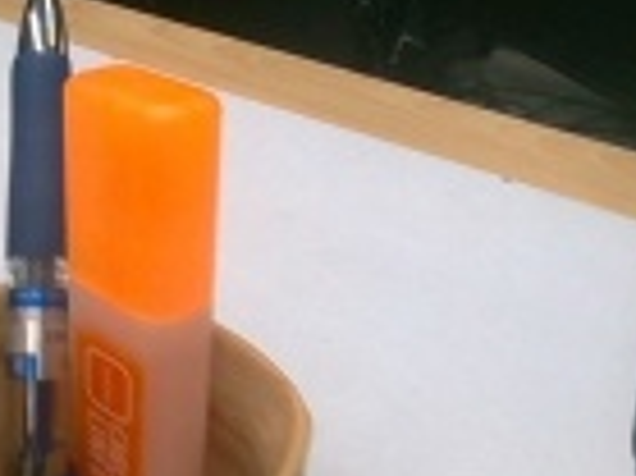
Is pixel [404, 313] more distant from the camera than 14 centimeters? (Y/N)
Y
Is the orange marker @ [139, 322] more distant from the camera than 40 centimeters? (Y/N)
N
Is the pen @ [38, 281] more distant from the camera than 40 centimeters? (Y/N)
N
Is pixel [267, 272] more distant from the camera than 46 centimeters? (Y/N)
N
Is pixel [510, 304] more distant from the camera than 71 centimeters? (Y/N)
N
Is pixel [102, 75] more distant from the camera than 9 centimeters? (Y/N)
Y
